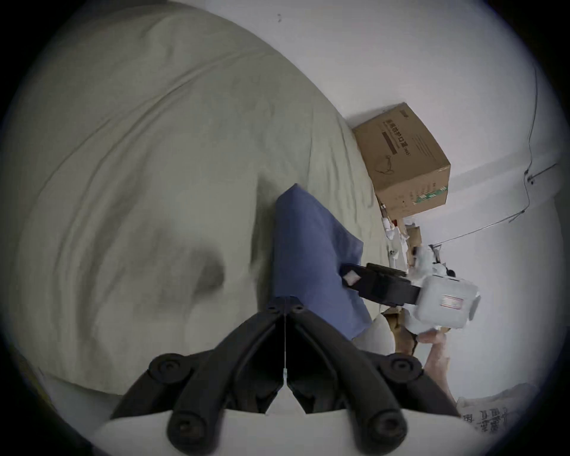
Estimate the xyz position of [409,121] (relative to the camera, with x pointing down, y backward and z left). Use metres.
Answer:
(-0.691, -0.752, -0.801)

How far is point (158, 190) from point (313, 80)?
3.589 feet

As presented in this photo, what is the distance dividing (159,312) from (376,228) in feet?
2.249

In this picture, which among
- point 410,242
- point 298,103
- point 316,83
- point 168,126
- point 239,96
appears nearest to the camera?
point 168,126

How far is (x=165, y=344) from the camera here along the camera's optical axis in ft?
0.262

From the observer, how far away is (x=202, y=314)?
0.110m

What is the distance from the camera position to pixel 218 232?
5.61 inches

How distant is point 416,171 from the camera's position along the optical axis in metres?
0.699

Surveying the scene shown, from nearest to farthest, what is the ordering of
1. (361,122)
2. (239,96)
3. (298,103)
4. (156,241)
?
1. (156,241)
2. (239,96)
3. (298,103)
4. (361,122)

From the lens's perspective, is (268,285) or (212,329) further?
(268,285)

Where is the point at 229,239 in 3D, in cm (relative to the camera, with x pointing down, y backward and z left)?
(1.0, -14.9, 5.1)

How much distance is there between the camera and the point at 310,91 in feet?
1.880

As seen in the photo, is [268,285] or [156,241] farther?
[268,285]

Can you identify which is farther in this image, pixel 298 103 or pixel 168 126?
pixel 298 103

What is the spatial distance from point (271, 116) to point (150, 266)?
29.4 cm

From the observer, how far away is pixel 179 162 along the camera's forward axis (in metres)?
0.126

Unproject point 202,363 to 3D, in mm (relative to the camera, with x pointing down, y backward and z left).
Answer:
(52, -46, 32)

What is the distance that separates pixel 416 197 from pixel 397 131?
445 millimetres

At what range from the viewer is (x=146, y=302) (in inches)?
3.23

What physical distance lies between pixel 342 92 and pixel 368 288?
1.145 metres

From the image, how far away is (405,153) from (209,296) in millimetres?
1106

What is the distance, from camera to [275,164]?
228 mm

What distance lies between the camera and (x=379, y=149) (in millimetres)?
886
